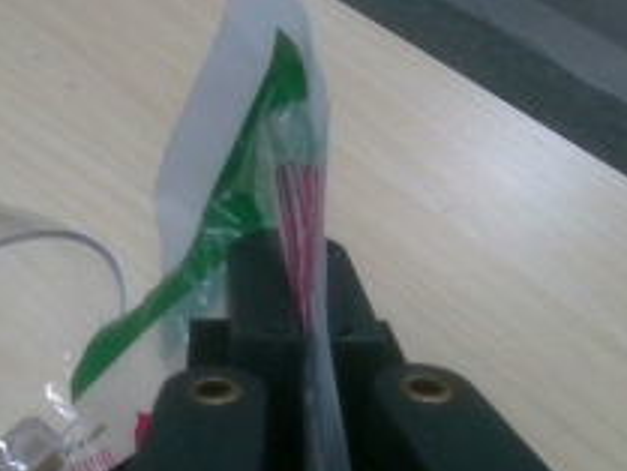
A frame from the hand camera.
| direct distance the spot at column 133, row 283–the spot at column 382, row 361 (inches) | 10 |
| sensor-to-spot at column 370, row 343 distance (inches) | 3 |
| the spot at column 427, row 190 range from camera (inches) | 16 |
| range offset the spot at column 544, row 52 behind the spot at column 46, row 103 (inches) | 47 |
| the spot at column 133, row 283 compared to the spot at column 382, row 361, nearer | spot at column 382, row 361 |
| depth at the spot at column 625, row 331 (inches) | 15 |
